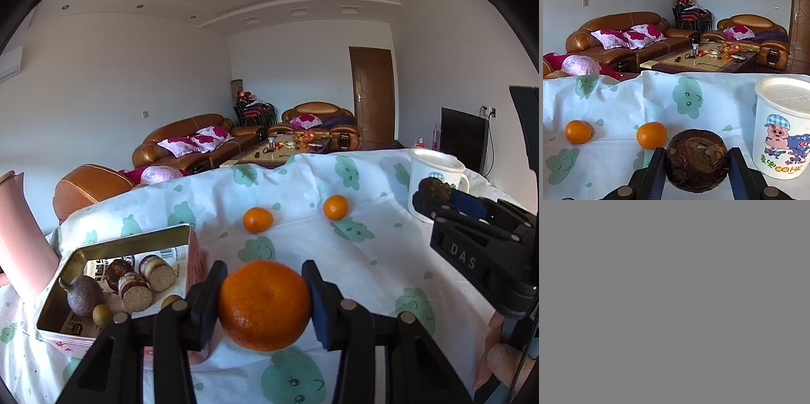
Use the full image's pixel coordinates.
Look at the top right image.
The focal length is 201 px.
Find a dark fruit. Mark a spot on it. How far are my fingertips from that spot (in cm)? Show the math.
Where the fingertips would meet: pixel (697, 156), depth ≈ 12.9 cm
Dark fruit: pixel (697, 164), depth ≈ 10.3 cm
Forward = object depth − fingertip depth = 10.3 − 12.9 = -2.6 cm
Right of the fingertips ≈ 0.0 cm
Down from the fingertips ≈ -0.3 cm
Distance = √(forward² + right² + down²) = √((-2.6)² + 0.0² + (-0.3)²) = 2.6 cm
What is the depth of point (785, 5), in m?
3.488
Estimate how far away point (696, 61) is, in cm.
174.6
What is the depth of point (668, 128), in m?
0.284
